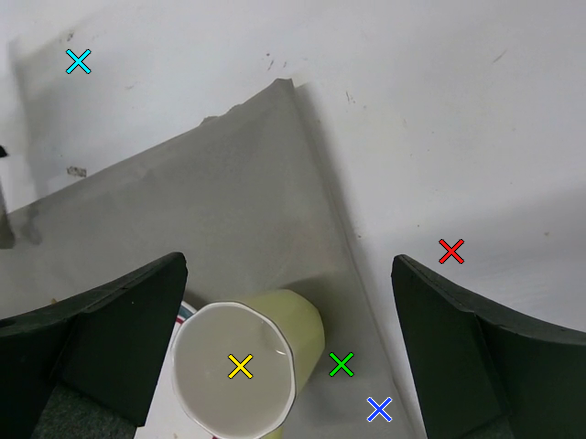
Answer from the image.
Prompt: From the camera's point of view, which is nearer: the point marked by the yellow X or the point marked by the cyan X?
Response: The nearer to the camera, of the point marked by the yellow X and the point marked by the cyan X, is the point marked by the yellow X.

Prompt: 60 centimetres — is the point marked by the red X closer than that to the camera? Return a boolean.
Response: true

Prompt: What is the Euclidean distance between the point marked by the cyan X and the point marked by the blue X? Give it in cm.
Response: Taking depth into account, the point marked by the cyan X and the point marked by the blue X are 49.0 centimetres apart.

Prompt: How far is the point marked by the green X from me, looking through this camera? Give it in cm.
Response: The camera is separated from the point marked by the green X by 29.4 centimetres.

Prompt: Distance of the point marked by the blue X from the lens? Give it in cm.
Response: From the viewpoint of this photo, the point marked by the blue X is 28.2 centimetres away.

